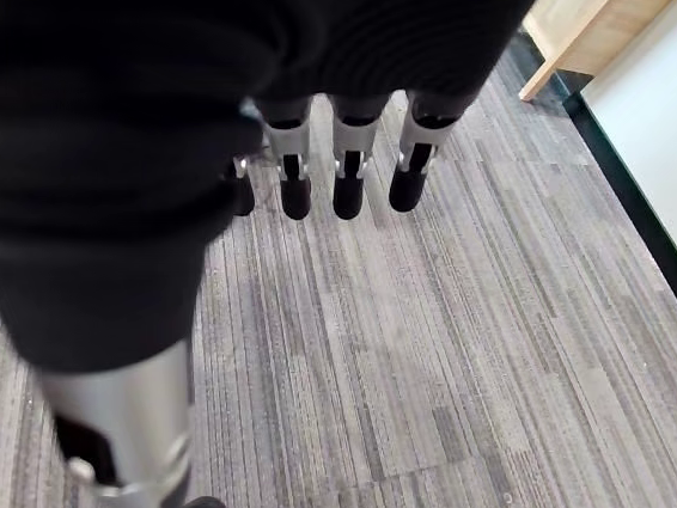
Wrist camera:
- need distance the point at (77, 175) to the point at (331, 294)
Measure in centimeters.
- about 58.9 centimeters
- does the camera sit more than 30 centimeters from the point at (331, 294)
- yes
- Is it the point at (77, 175) or the point at (675, 418) that's farther from the camera?
- the point at (675, 418)
- Need the closer of the point at (331, 159) and the point at (510, 463) to the camera.
- the point at (510, 463)
- Estimate the camera's range to the point at (287, 118). Measure in centimeters.
- about 13.0 centimeters
- Along the viewing direction, how far away is the point at (391, 361)? Measure in centimeters.
- about 58.5 centimeters
- what's the real distance the point at (287, 118) to the point at (675, 418)
Measure in centimeters.
- about 92.4 centimeters
